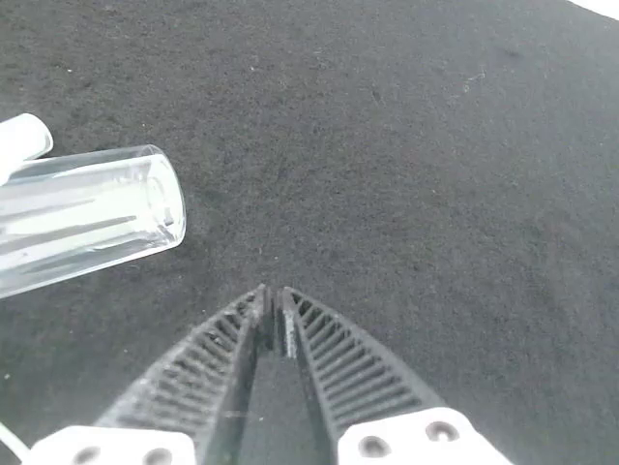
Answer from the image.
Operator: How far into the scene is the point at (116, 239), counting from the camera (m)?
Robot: 0.152 meters
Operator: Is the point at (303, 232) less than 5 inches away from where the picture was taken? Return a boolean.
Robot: false
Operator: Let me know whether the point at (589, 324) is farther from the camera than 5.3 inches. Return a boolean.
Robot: true
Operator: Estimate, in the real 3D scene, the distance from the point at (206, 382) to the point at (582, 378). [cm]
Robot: 18.9 centimeters
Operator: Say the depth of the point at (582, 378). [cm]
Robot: 20.5 centimeters
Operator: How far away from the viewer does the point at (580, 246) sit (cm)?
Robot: 24.2 centimeters
